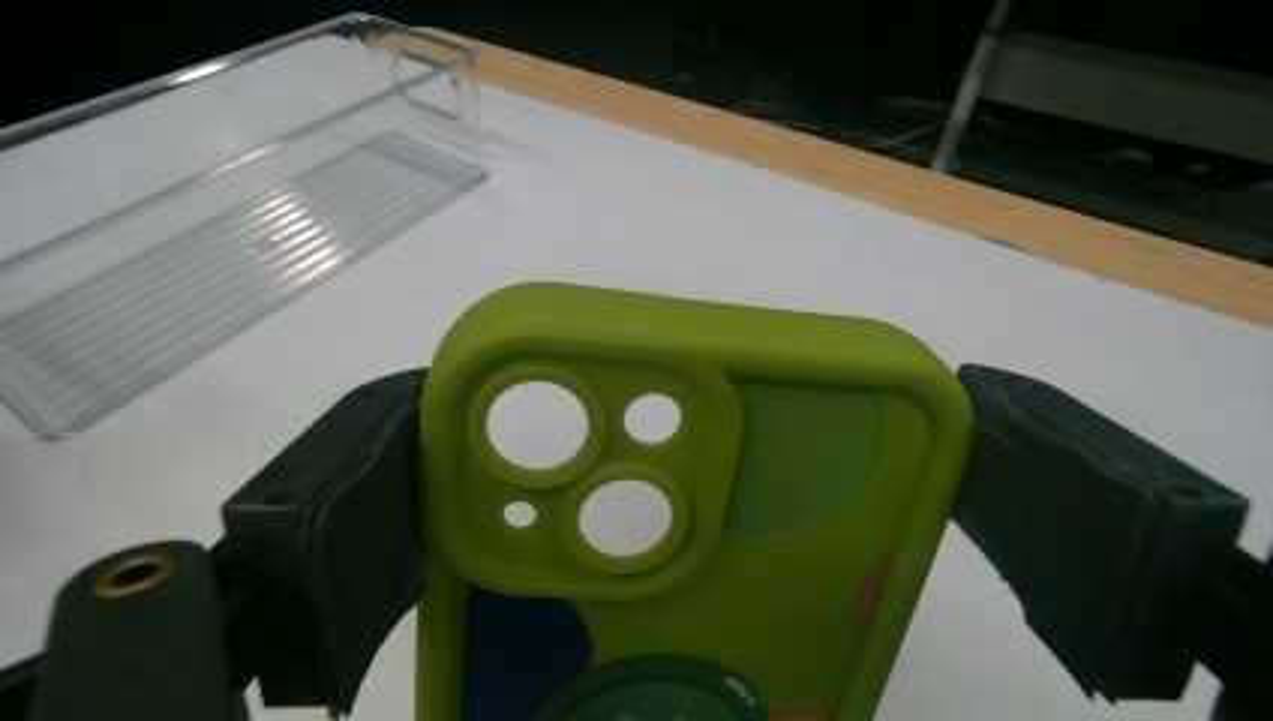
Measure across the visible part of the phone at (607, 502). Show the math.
Actual size ≈ 6.8 cm
Edge pixels: (420, 500), (948, 508)
Size in pixels = √((948 - 420)² + (508 - 500)²) = 528 px
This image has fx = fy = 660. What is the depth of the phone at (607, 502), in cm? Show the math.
Distance from the camera = focal length × actual size / size in pixels = 660 × 6.8 / 528 = 8.5 cm
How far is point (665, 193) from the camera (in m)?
0.388
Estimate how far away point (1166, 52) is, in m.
1.315
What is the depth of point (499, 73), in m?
0.545
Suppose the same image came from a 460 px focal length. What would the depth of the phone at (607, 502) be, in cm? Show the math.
Distance from the camera = focal length × actual size / size in pixels = 460 × 6.8 / 528 = 5.9 cm
